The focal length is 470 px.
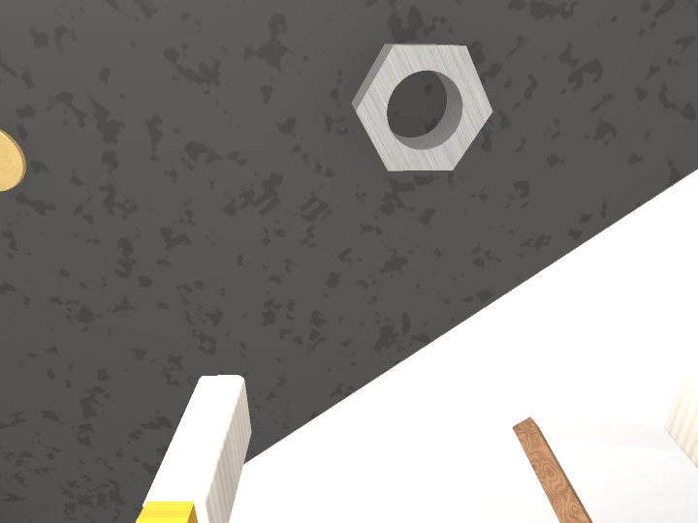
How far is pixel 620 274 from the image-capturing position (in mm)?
1204

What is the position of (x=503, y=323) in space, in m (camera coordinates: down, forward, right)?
(0.165, 1.247, 0.407)

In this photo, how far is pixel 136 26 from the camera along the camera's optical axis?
0.421ft

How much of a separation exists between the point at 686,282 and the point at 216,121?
142.3cm

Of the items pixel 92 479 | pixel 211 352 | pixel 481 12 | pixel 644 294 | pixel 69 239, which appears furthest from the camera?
pixel 644 294

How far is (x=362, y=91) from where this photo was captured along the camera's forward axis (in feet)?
0.43

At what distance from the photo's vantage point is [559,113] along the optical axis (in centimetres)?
14.6

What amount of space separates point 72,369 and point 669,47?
0.23m

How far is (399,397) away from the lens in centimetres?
133.4

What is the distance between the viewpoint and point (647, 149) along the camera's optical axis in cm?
15.3

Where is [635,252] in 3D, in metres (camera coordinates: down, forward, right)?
(-0.023, 1.179, 0.712)

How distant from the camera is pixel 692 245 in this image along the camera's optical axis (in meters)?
1.18

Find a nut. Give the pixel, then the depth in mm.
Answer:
(456, 116), 132 mm

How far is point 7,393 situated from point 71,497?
0.06 metres

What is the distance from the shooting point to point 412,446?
1.42m

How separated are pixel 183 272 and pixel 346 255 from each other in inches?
2.19

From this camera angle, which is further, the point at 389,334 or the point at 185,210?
the point at 389,334

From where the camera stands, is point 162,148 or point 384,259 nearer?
point 162,148
